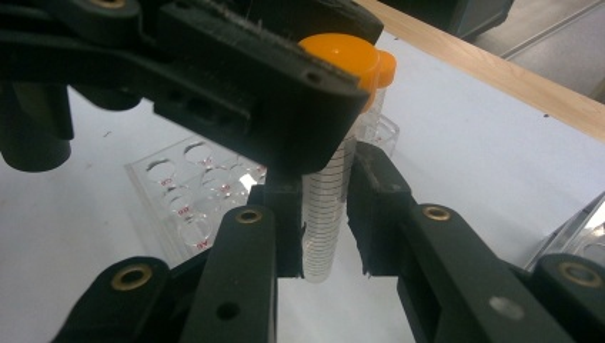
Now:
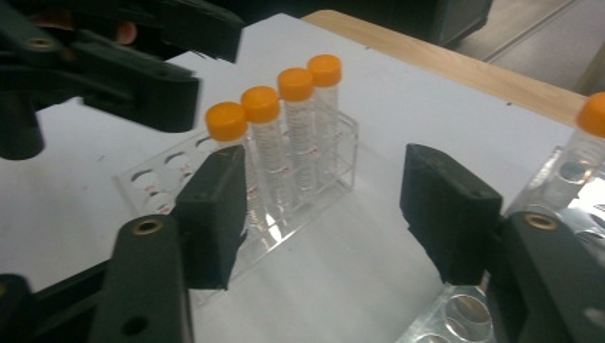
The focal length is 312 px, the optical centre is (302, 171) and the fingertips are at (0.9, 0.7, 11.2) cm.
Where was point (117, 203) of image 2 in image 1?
[130, 193]
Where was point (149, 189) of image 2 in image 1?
[165, 183]
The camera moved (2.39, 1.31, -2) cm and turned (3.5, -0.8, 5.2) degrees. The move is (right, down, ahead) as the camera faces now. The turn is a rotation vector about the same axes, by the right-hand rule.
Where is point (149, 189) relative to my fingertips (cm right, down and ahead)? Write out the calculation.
In image 1: (165, 183)
Lens distortion: small
Without the rotation = (165, 183) rotated by (-3.5, 0.8, -5.2) degrees = (172, 214)
Parallax in y = 214 − 189 = 25 px
Pixels from centre = 214 − 171 = 43 px
Depth = (focal length × move down − pixels from centre × move ahead) / parallax = (312 × 1.31 − 43 × (-2)) / 25 = (408.72 − (-86)) / 25 = 494.72 / 25 = 19.8 cm
Right of the camera = (x − centre x) × depth / focal length = (149 − 302) × 19.8 / 312 = -9.7 cm
Down from the camera = (y − centre y) × depth / focal length = (189 − 171) × 19.8 / 312 = 1.1 cm
Offset = (right, down, depth) − fingertips = (-9.7, 1.1, 19.8) − (0.9, 0.7, 11.2) = (-10.6, 0.4, 8.6) cm
Between the fingers? no
